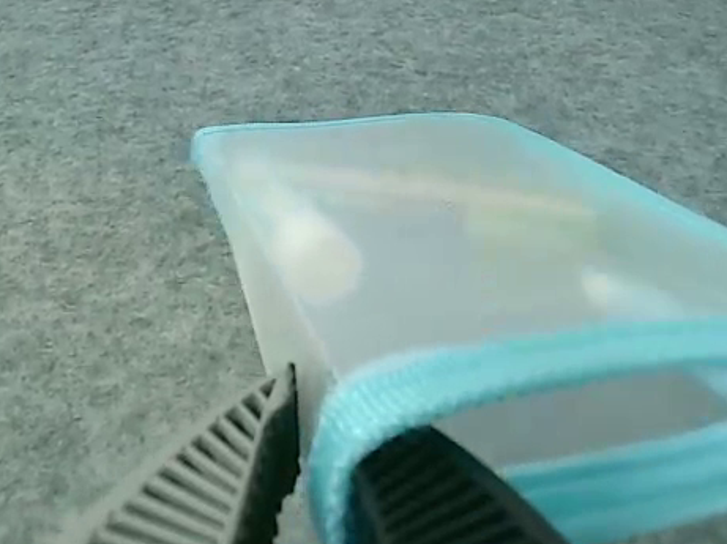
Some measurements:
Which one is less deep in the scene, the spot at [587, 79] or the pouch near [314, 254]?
That would be the pouch near [314, 254].
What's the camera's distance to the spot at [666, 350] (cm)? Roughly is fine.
Approximately 12 centimeters.
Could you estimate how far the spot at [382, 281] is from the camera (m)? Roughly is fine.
It's 0.17 meters away.
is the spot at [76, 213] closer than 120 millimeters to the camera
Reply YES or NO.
NO
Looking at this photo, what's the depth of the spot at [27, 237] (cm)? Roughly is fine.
Roughly 24 centimeters from the viewpoint.
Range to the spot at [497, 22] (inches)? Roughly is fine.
I'd say 13 inches.
